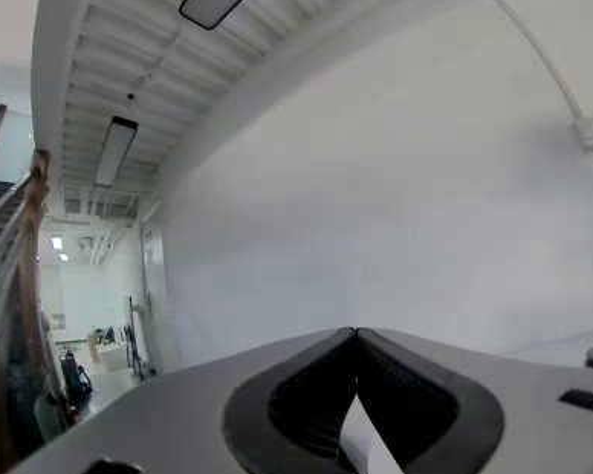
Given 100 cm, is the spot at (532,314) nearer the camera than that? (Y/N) Y
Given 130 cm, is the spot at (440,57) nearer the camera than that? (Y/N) Y
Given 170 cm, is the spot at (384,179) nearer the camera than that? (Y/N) Y
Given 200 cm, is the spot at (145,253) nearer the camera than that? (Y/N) N
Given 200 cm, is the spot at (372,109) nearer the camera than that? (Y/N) Y
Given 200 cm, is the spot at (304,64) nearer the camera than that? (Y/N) Y
